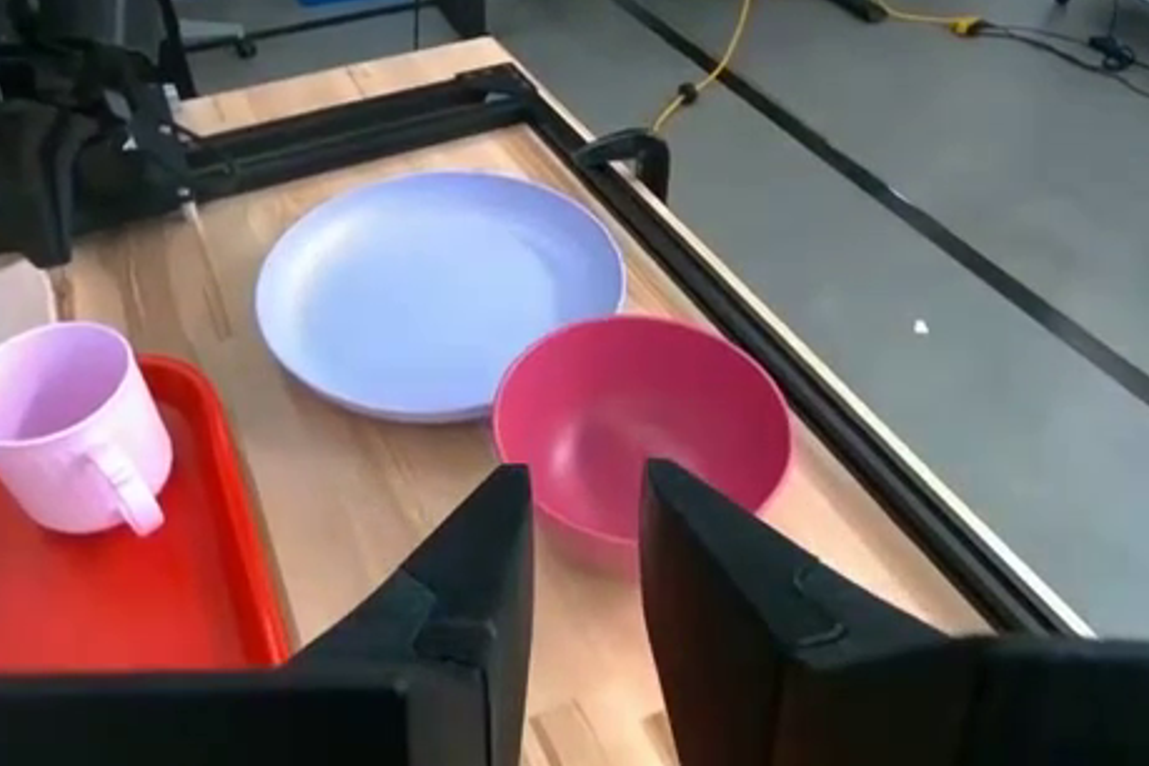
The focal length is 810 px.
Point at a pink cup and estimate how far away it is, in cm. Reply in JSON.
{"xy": [56, 466], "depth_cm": 40.0}
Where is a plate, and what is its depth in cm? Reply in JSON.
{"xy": [446, 264], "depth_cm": 61.9}
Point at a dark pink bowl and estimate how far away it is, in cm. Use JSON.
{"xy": [629, 389], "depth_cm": 46.8}
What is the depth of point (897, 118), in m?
2.531
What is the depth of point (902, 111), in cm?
256.8
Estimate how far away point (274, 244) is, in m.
0.644
